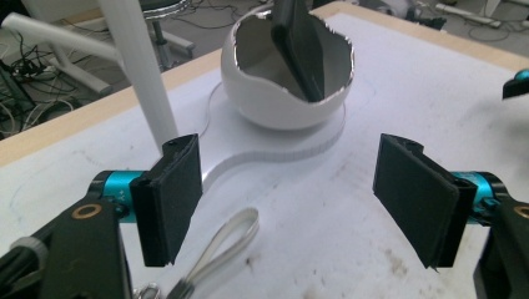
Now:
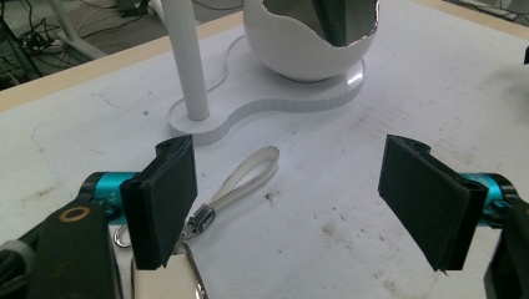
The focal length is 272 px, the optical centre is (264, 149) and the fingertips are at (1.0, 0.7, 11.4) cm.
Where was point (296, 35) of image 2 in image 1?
[270, 95]
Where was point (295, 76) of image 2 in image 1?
[274, 127]
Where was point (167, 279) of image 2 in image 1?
out of view
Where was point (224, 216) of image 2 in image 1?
[203, 287]
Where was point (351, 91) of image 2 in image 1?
[331, 138]
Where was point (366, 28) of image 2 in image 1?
[343, 76]
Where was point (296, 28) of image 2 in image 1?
[269, 89]
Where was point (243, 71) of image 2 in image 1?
[224, 120]
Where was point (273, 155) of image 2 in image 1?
[253, 215]
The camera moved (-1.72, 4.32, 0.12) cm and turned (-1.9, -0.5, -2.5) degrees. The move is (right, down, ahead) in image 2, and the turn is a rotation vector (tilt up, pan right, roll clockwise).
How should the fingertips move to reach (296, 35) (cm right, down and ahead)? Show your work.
In image 1: (270, 95)
Lens distortion: small
With the camera's turn undone = (270, 95) rotated by (1.9, 0.5, 2.5) degrees = (275, 86)
Shift in y = 86 - 35 = 51 px
Pixels from centre = 86 - 149 = -63 px
Depth = (focal length * move down - pixels from centre * move ahead) / shift = (272 * 4.32 - (-63) * 0.12) / 51 = (1175.04 - (-7.56)) / 51 = 1182.6 / 51 = 23.2 cm
Right of the camera = (x - centre x) * depth / focal length = (296 - 264) * 23.2 / 272 = 2.7 cm
Down from the camera = (y - centre y) * depth / focal length = (35 - 149) * 23.2 / 272 = -9.7 cm
Offset = (right, down, depth) - fingertips = (2.7, -9.7, 23.2) - (1.0, 0.7, 11.4) = (1.7, -10.4, 11.8) cm
Between the fingers? no
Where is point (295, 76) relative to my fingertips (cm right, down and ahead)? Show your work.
In image 1: (274, 127)
Lens distortion: small
With the camera's turn undone = (274, 127) rotated by (1.9, 0.5, 2.5) degrees = (278, 118)
Shift in y = 118 - 76 = 42 px
Pixels from centre = 118 - 149 = -31 px
Depth = (focal length * move down - pixels from centre * move ahead) / shift = (272 * 4.32 - (-31) * 0.12) / 42 = (1175.04 - (-3.72)) / 42 = 1178.76 / 42 = 28.1 cm
Right of the camera = (x - centre x) * depth / focal length = (295 - 264) * 28.1 / 272 = 3.2 cm
Down from the camera = (y - centre y) * depth / focal length = (76 - 149) * 28.1 / 272 = -7.5 cm
Offset = (right, down, depth) - fingertips = (3.2, -7.5, 28.1) - (1.0, 0.7, 11.4) = (2.2, -8.2, 16.7) cm
Between the fingers? no
